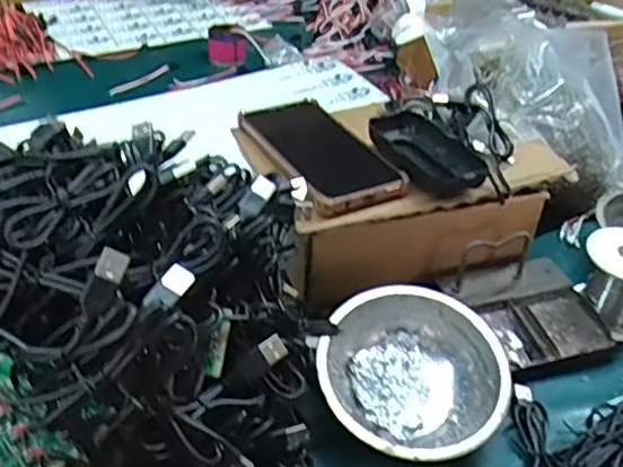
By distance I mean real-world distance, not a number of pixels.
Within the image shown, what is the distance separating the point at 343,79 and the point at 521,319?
443 mm

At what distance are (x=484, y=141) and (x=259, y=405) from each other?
321 millimetres

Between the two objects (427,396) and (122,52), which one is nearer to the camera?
(427,396)

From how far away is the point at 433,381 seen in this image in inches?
19.00

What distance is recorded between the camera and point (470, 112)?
1.879 ft

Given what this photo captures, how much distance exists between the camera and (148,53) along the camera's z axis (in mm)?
952

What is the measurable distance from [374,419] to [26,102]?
0.610 meters

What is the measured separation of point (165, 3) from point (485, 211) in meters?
0.772

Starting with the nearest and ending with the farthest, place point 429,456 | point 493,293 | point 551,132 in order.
point 429,456, point 493,293, point 551,132

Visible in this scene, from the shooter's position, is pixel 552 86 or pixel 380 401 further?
pixel 552 86

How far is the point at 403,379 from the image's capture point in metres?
0.473

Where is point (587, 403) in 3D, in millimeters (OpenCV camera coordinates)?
(200, 123, 481)

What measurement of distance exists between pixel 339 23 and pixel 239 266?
0.760 metres

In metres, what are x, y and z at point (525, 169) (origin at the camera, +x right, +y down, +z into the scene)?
(0.179, -0.054, 0.554)

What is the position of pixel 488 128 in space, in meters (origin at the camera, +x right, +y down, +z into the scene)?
(0.151, -0.090, 0.563)

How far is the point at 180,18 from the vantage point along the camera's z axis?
3.434ft

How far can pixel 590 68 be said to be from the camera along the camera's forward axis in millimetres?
634

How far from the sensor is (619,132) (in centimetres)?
63.5

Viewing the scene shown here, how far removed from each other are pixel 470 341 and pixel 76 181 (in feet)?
0.970

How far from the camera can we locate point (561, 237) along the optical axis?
2.126 ft

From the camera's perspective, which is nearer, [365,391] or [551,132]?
[365,391]

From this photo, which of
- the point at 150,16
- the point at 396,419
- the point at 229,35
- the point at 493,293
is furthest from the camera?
the point at 150,16

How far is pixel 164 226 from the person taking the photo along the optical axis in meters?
0.344
